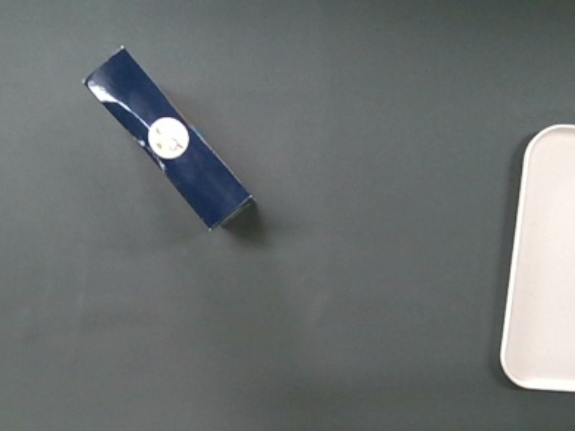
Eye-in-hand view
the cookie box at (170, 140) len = 16 centimetres
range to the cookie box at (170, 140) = 45 centimetres
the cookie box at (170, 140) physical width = 4 centimetres
